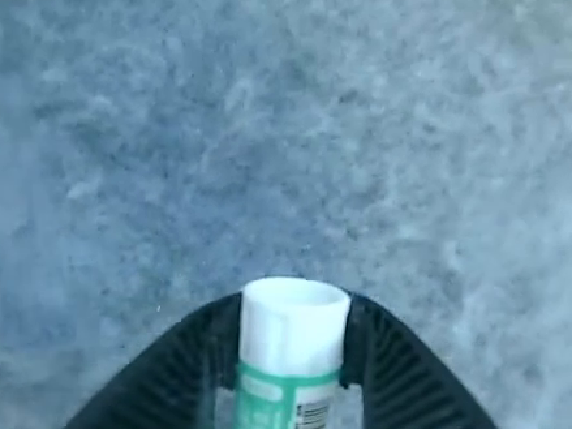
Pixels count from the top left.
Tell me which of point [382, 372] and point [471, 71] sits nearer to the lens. Point [382, 372] is closer.
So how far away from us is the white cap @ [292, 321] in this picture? About 112mm.
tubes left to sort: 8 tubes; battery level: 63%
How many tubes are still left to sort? 8 tubes
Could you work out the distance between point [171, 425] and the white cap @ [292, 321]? About 30mm apart.
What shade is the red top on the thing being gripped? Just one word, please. White
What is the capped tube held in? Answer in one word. Gripper
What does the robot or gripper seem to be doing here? It seems to be holding a small tube between its dark fingers.
